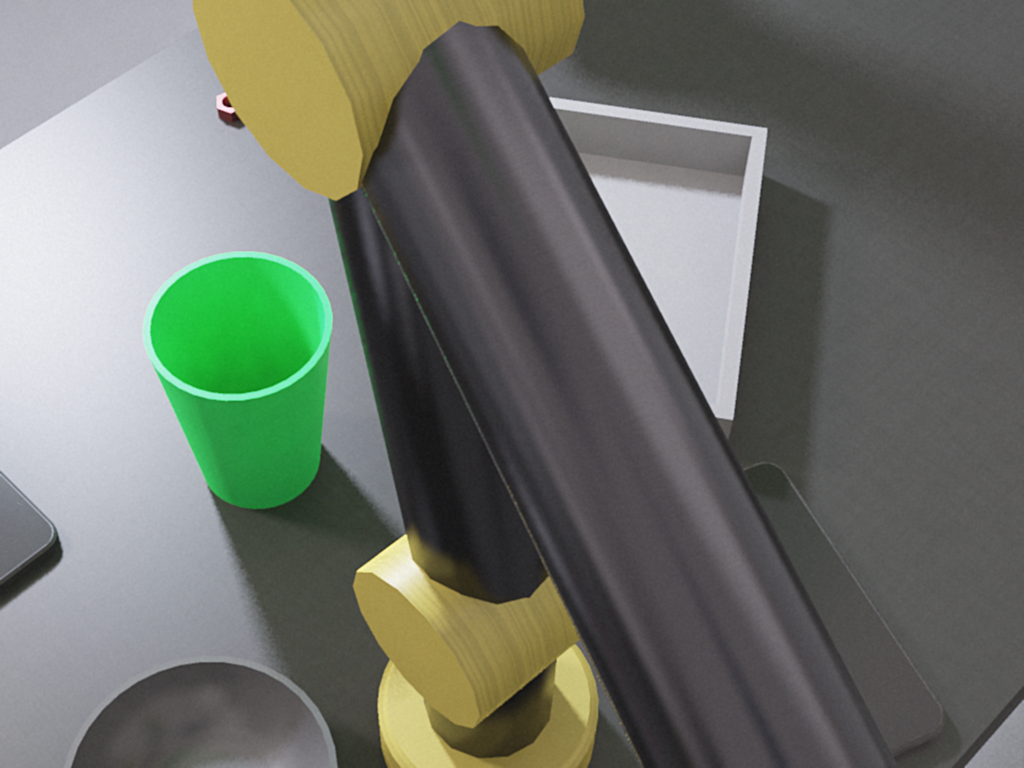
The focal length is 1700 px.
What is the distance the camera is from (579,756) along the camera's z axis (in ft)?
2.412

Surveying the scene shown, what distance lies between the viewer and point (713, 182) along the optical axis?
38.30 inches

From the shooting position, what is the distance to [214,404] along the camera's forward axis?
74.8 cm

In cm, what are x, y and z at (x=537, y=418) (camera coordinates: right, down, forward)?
(0.6, 0.9, 42.1)

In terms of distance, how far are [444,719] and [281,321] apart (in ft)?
0.710

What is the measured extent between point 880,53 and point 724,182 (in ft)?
0.503

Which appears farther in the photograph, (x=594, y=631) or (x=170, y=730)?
(x=170, y=730)

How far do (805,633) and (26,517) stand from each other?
0.516 metres

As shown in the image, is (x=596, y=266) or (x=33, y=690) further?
(x=33, y=690)

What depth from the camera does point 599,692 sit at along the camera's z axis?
78.8cm

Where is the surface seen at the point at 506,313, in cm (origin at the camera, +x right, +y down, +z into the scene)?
(-0.1, -1.8, 42.5)

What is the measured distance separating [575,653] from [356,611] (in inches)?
4.49

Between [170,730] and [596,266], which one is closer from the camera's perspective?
[596,266]

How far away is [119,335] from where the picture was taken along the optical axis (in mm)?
901

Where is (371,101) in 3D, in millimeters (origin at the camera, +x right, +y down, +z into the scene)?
(-36, -72, 435)

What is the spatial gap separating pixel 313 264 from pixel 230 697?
0.267m

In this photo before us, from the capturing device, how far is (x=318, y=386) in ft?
2.557

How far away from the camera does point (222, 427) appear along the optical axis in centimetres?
76.7

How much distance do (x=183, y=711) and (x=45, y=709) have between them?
0.217ft

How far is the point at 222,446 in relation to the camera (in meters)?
0.784

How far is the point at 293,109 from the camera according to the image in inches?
18.09
